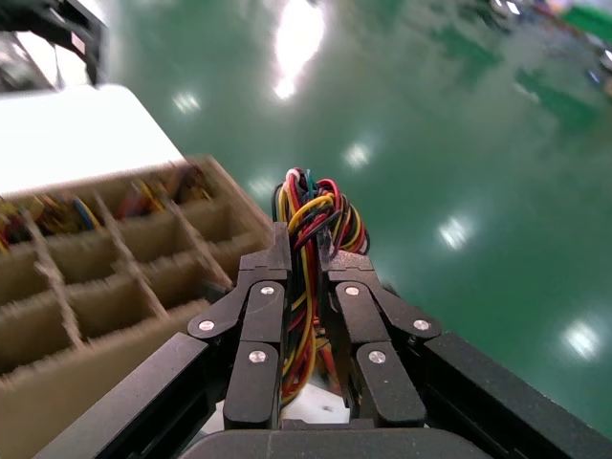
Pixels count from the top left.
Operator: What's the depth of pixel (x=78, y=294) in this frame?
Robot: about 0.465 m
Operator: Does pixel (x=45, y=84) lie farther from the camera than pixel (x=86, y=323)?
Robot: yes
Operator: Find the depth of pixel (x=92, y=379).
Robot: about 0.417 m
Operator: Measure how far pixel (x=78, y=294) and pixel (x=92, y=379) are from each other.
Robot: about 0.103 m
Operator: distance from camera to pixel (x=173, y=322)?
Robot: about 0.454 m
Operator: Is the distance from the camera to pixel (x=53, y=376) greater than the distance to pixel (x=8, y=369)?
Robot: no
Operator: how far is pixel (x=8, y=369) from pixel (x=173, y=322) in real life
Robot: about 0.213 m
